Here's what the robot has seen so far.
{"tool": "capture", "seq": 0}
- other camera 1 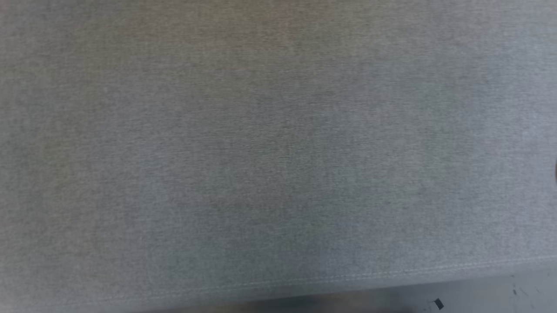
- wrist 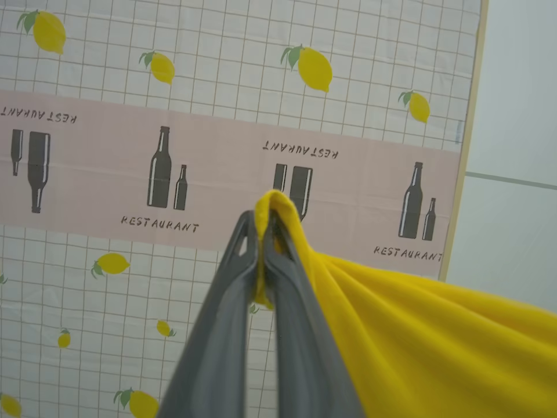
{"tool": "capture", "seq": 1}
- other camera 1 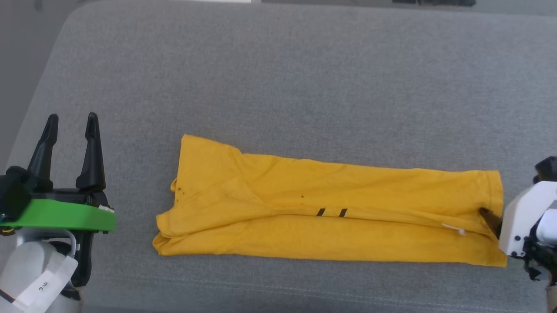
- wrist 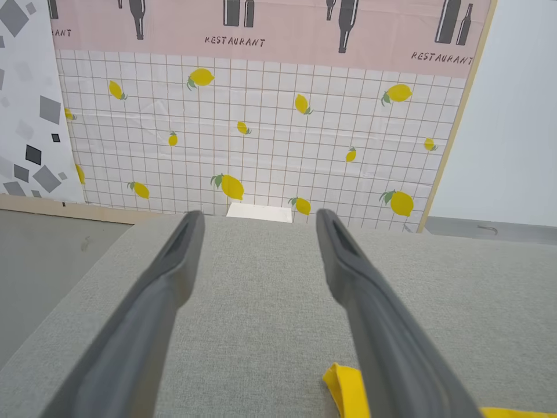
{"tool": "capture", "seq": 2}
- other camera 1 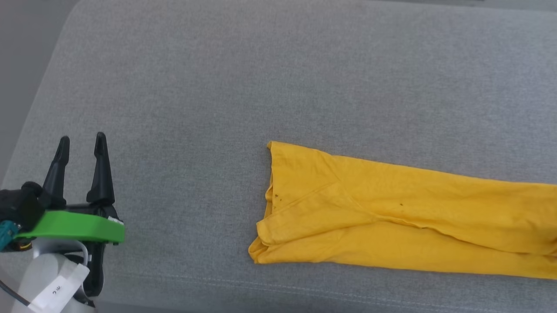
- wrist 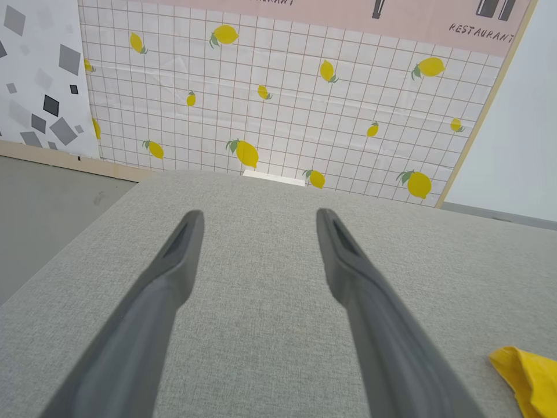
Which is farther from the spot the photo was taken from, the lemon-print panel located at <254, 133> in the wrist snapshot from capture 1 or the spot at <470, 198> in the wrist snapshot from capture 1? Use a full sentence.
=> Of the lemon-print panel located at <254, 133> in the wrist snapshot from capture 1 and the spot at <470, 198> in the wrist snapshot from capture 1, the camera is farther from the spot at <470, 198> in the wrist snapshot from capture 1.
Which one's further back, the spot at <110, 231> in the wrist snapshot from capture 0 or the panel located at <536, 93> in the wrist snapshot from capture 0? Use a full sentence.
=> Comparing the panel located at <536, 93> in the wrist snapshot from capture 0 and the spot at <110, 231> in the wrist snapshot from capture 0, the more distant object is the panel located at <536, 93> in the wrist snapshot from capture 0.
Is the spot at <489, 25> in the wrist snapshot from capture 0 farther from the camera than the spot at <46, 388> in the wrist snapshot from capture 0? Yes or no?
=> yes
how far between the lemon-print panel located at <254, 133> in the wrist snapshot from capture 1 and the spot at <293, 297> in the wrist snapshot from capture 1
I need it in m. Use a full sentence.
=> Between the lemon-print panel located at <254, 133> in the wrist snapshot from capture 1 and the spot at <293, 297> in the wrist snapshot from capture 1, the distance is 0.67 m.
